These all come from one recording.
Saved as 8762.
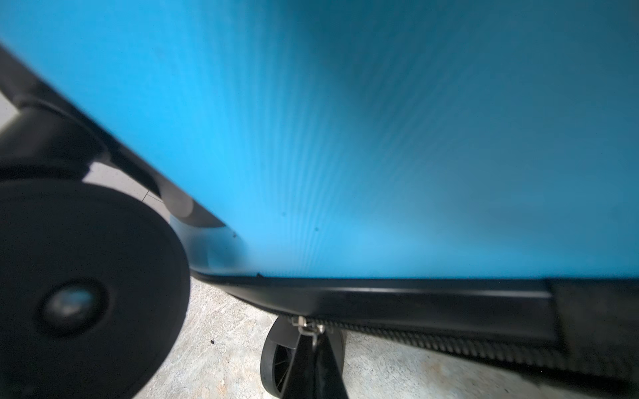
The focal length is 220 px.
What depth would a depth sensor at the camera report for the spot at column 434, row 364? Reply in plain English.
Seen from the camera, the spot at column 434, row 364 lies at a depth of 15.5cm.
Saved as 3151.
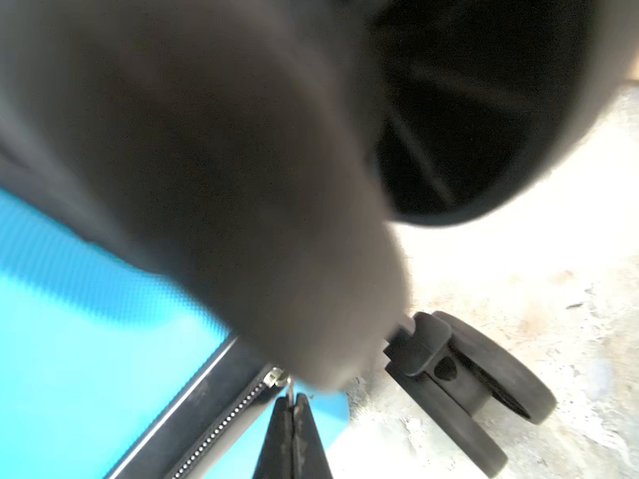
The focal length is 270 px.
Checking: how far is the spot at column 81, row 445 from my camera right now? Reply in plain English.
The range from the camera to the spot at column 81, row 445 is 6.7cm.
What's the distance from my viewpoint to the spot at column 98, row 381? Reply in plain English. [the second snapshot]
In camera coordinates, the spot at column 98, row 381 has a depth of 6.6cm.
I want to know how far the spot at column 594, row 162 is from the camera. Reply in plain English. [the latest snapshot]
The spot at column 594, row 162 lies at roughly 20.2cm from the camera.
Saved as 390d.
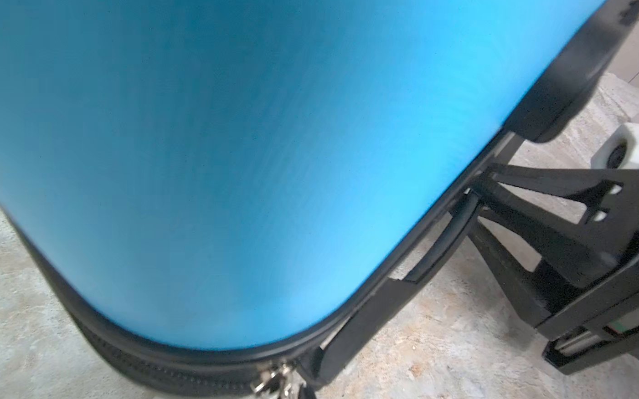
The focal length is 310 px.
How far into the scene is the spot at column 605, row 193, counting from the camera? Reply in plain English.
From the viewpoint of this photo, the spot at column 605, row 193 is 16.1cm away.
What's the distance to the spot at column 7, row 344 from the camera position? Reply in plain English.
The spot at column 7, row 344 appears at a camera distance of 14.7cm.
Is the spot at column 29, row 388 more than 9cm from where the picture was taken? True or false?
true
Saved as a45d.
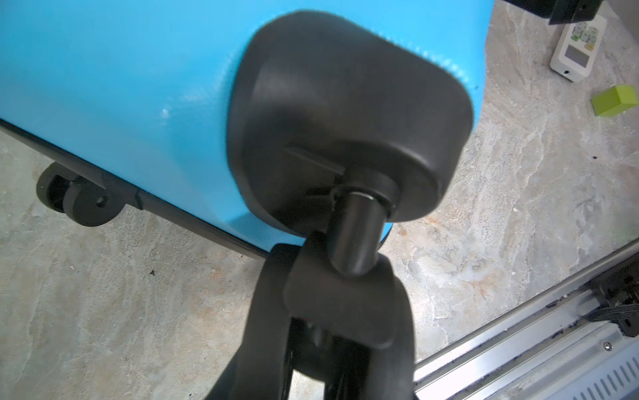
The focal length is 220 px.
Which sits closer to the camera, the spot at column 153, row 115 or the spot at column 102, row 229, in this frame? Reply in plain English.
Of the spot at column 153, row 115 and the spot at column 102, row 229, nearest the camera position is the spot at column 153, row 115.
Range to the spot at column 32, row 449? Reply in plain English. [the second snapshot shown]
The distance from the camera to the spot at column 32, row 449 is 5.8cm.
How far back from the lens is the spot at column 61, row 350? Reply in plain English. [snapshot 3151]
The range from the camera to the spot at column 61, row 350 is 5.8cm.
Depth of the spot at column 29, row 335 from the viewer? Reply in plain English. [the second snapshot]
The spot at column 29, row 335 has a depth from the camera of 5.2cm.
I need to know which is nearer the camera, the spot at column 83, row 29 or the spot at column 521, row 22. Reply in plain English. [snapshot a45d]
Comparing the spot at column 83, row 29 with the spot at column 521, row 22, the nearer to the camera is the spot at column 83, row 29.
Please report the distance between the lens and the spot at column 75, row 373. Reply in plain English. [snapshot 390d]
From the lens, the spot at column 75, row 373 is about 14.5cm away.
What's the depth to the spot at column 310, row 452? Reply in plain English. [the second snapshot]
The spot at column 310, row 452 has a depth from the camera of 6.4cm.
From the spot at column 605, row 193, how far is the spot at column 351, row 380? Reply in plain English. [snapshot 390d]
The Euclidean distance from the spot at column 605, row 193 to the spot at column 351, row 380 measures 15.4cm.
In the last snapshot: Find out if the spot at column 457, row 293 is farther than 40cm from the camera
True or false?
false
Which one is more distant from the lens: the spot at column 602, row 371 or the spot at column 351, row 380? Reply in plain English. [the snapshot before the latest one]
In terms of distance to the camera, between the spot at column 602, row 371 and the spot at column 351, row 380 the larger belongs to the spot at column 602, row 371.
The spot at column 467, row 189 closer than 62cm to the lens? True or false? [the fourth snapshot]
true
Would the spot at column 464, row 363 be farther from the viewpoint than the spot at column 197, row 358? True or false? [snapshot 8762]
false
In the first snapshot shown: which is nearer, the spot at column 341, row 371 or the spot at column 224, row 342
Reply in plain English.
Of the spot at column 341, row 371 and the spot at column 224, row 342, the camera is closer to the spot at column 341, row 371.
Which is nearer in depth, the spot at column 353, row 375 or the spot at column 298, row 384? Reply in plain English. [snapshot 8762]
For the spot at column 353, row 375 versus the spot at column 298, row 384, closer to the camera is the spot at column 298, row 384.
